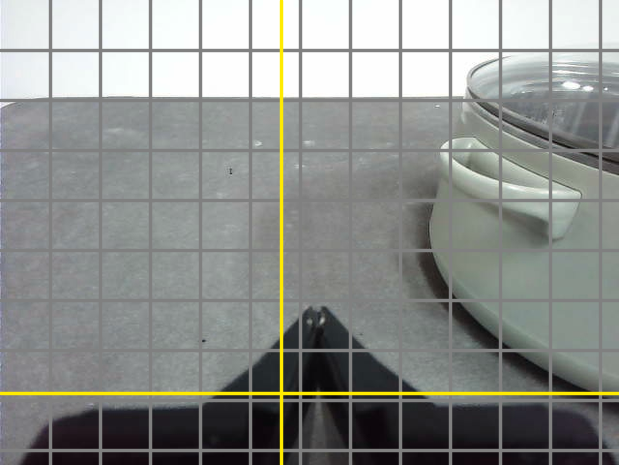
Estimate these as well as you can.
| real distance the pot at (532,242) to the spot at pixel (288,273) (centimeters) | 18 |
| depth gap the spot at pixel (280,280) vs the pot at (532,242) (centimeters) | 11 |
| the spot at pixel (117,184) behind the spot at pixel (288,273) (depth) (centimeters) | 11 |
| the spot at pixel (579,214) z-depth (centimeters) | 19 |
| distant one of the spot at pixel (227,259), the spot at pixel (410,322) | spot at pixel (227,259) |
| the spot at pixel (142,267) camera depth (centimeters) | 34 |
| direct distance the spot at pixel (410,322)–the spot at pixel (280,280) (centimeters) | 10 |
